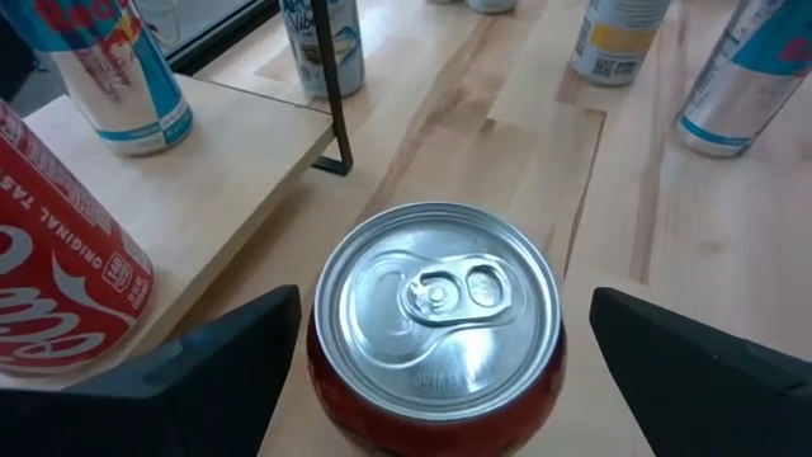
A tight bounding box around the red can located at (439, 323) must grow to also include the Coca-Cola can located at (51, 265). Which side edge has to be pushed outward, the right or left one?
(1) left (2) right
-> 1
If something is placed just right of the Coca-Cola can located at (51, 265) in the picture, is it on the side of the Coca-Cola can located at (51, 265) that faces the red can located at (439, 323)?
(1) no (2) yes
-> 2
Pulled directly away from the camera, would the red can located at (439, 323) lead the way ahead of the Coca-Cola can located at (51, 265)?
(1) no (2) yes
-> 1
